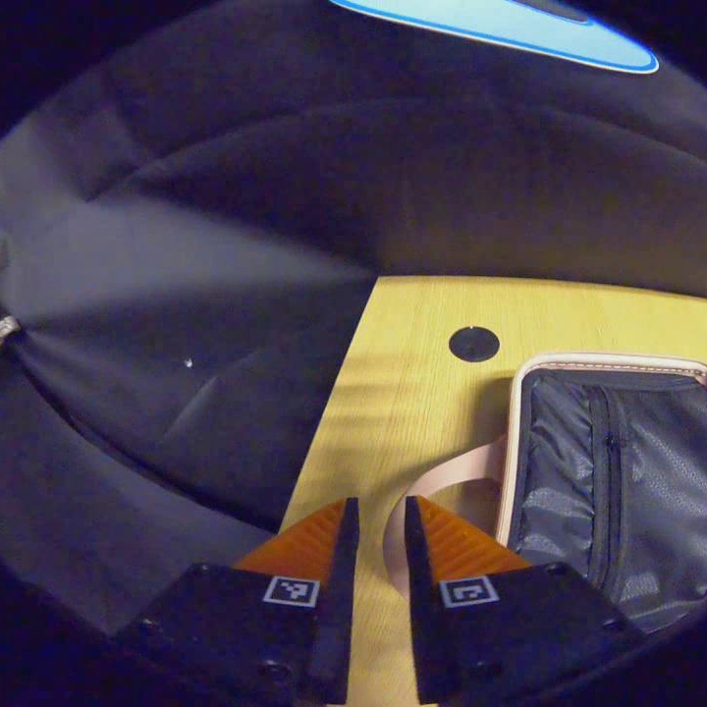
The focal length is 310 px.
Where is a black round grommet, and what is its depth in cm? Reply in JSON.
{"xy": [472, 344], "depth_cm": 34.7}
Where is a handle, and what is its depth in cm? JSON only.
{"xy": [431, 480], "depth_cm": 21.6}
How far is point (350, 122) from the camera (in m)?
0.185
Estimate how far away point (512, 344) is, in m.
0.337
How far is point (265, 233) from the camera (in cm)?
32.7
